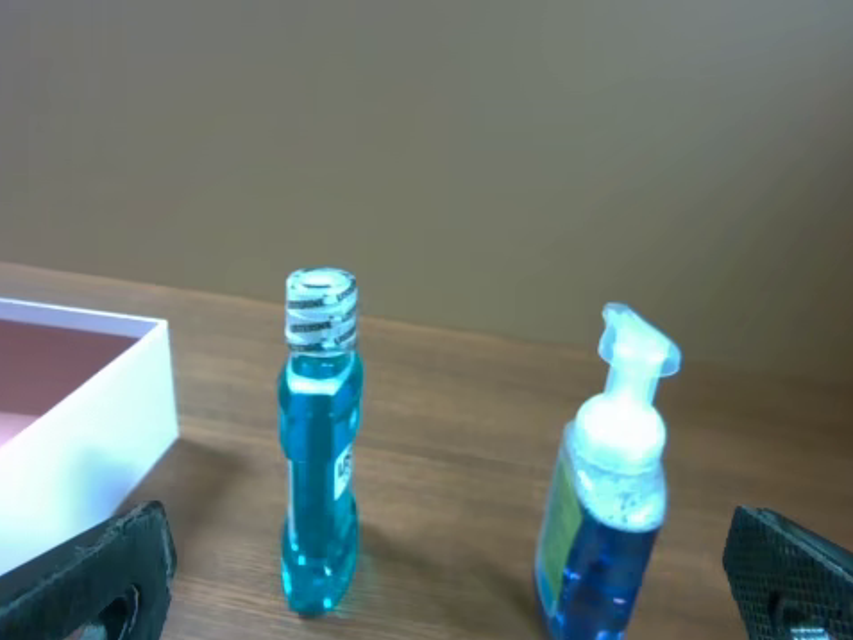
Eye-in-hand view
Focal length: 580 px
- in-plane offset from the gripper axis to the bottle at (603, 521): Right 6 cm / down 11 cm.
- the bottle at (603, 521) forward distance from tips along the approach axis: 12 cm.
